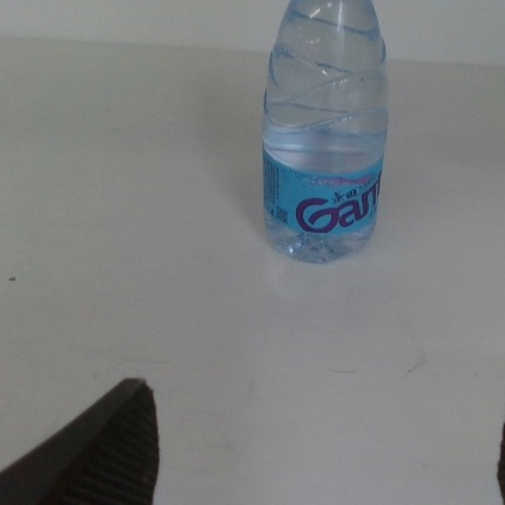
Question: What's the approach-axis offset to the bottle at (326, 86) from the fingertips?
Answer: 8.0 inches

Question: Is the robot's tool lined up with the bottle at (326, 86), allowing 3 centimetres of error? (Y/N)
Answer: N

